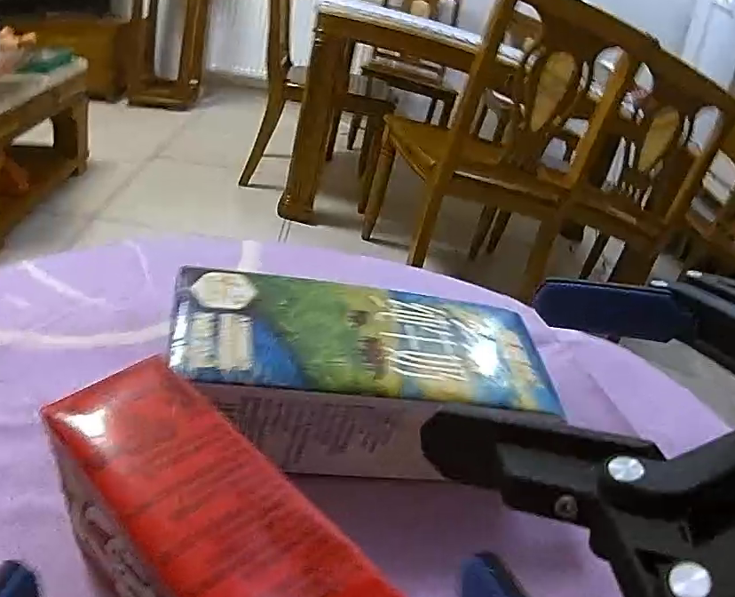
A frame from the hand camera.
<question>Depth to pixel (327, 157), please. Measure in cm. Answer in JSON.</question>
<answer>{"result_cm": 250.8}</answer>
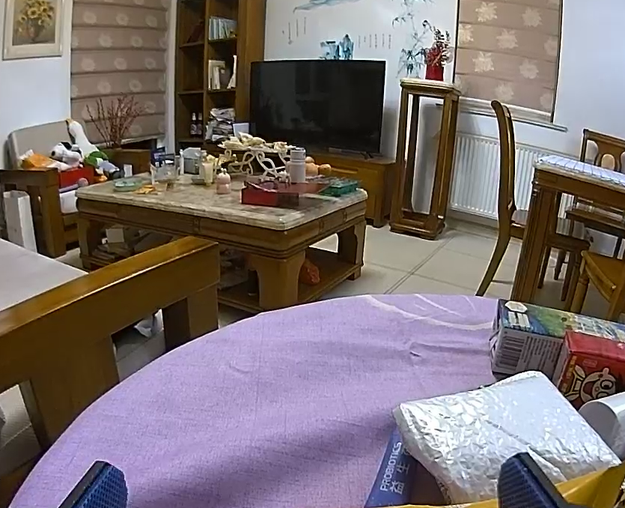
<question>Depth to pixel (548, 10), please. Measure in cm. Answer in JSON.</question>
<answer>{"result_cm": 281.6}</answer>
